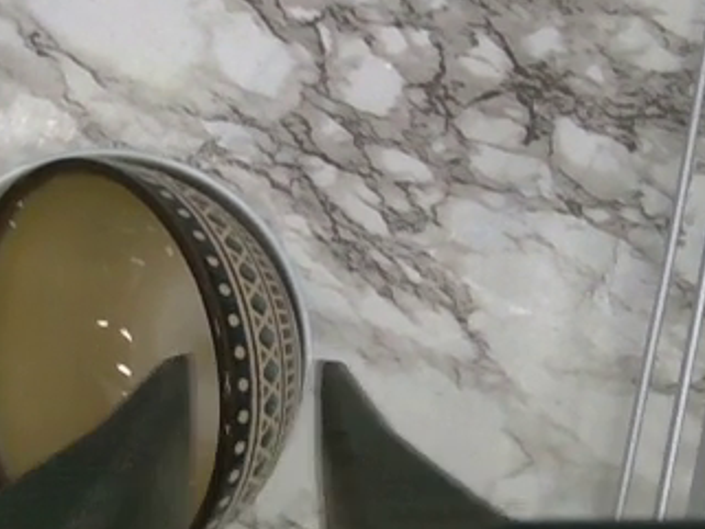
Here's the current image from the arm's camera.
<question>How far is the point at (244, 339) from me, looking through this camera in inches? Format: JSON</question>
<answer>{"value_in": 7.8}</answer>
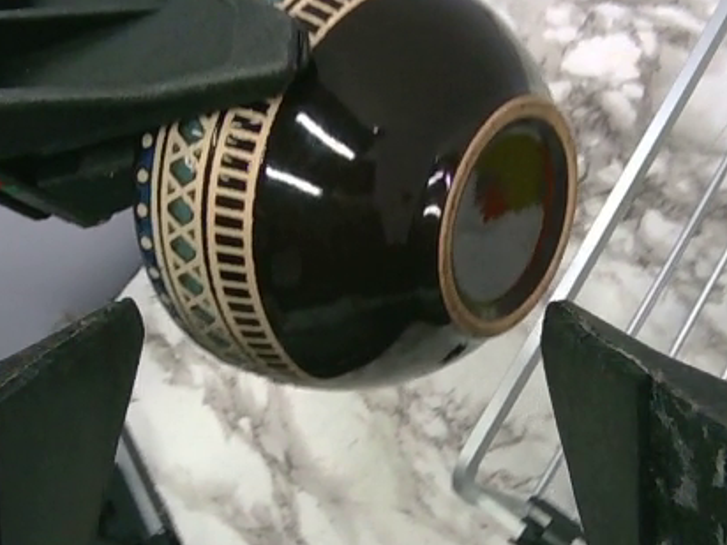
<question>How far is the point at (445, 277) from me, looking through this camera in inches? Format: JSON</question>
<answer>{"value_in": 5.3}</answer>
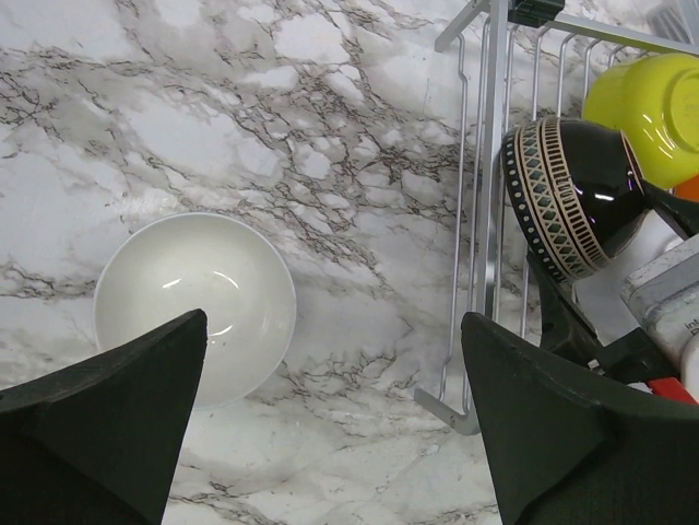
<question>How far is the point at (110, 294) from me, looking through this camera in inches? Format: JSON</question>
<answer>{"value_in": 10.3}</answer>
